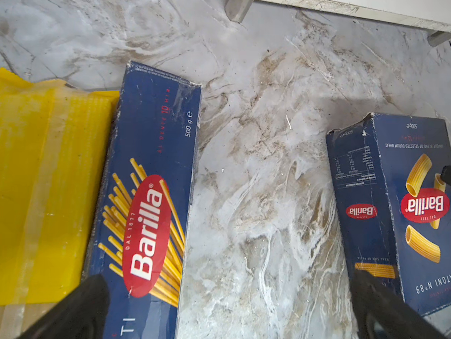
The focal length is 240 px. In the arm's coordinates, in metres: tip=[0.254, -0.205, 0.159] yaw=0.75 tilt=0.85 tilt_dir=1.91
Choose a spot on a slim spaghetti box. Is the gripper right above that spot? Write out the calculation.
Slim spaghetti box: at (136, 245)
Where the gripper would land: (173, 255)
Gap right in the image ≈ -0.027 m
Gap up in the image ≈ 0.008 m
Image right, in the arm's axes = (cos(yaw), sin(yaw)) = (cos(0.75), sin(0.75)) = (0.732, 0.682)
Image up, in the arm's axes = (-sin(yaw), cos(yaw)) = (-0.682, 0.732)
Move = gap right · image right + gap up · image up = -0.027 · (0.732, 0.682) + 0.008 · (-0.682, 0.732) = (-0.025, -0.013) m
Goal = tip + move = (0.254, -0.205) + (-0.025, -0.013) = (0.229, -0.218) m
Distance to move = √((-0.025)² + (-0.013)²) = 0.028 m
Lined up (within 0.02 m)? 0.028 ≥ 0.02, so no
